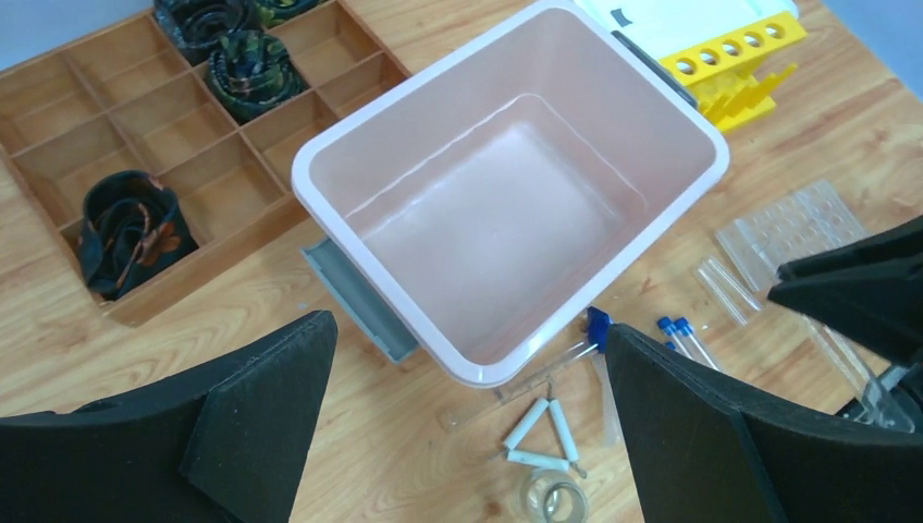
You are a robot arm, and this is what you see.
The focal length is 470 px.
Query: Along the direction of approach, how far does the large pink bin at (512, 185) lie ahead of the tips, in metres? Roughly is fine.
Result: The large pink bin at (512, 185) is 0.31m ahead.
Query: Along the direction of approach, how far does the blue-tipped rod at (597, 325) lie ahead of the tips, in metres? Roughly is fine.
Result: The blue-tipped rod at (597, 325) is 0.15m ahead.
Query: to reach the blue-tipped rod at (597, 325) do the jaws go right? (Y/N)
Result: Y.
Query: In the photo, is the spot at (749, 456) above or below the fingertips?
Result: In the photo, the spot at (749, 456) is below the fingertips.
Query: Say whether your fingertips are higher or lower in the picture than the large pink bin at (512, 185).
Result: The fingertips are lower in the picture.
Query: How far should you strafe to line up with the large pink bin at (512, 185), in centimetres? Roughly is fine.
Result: Something like 4cm right.
